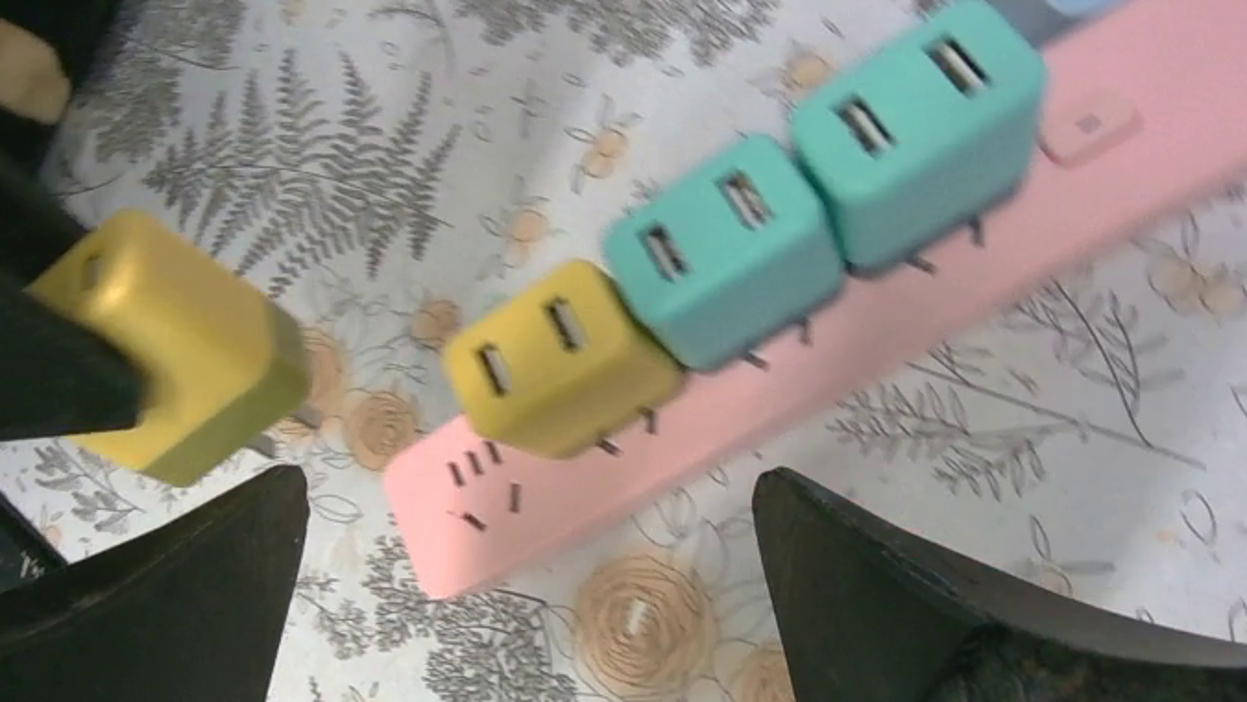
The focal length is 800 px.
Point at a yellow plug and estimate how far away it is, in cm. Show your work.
Pixel: (202, 333)
Endpoints: (75, 244), (238, 447)
Apparent size = √((238 − 75)² + (447 − 244)²) = 260 px
Real size ≈ 4.8 cm
Depth = focal length × real size ÷ apparent size = 800 × 4.8 ÷ 260 = 14.8 cm
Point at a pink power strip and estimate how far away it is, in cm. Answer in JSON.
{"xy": [1175, 104], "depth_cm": 16.4}
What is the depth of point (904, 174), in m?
0.141
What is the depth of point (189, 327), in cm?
14.2
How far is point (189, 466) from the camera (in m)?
0.163
